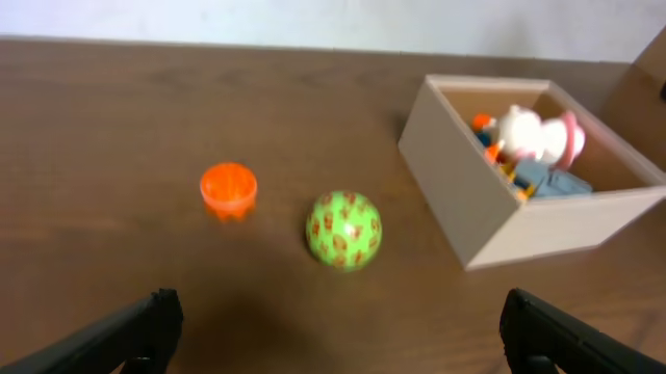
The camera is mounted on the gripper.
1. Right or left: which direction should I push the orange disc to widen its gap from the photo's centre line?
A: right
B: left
B: left
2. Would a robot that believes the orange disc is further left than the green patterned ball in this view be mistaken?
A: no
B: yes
A: no
